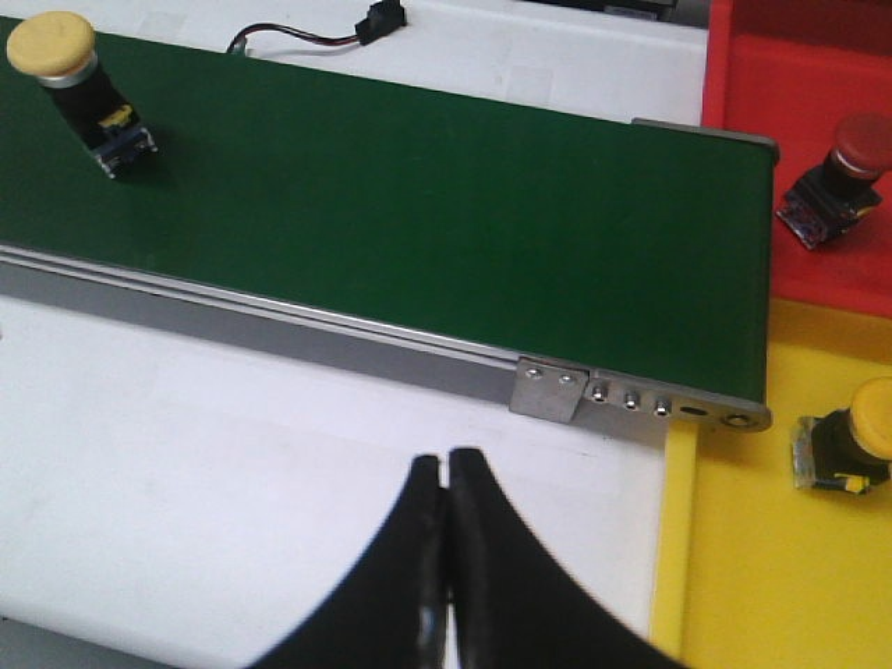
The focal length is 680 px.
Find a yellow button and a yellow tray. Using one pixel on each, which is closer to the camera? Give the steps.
Yellow button: pixel (871, 403), depth: about 29.1 cm
Yellow tray: pixel (775, 570), depth: about 33.0 cm
Depths: 29.1 < 33.0
Closer to the camera: yellow button
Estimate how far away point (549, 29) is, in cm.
51.0
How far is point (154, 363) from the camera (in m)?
0.394
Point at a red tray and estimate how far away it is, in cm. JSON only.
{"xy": [795, 66], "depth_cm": 48.4}
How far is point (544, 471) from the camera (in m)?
0.360
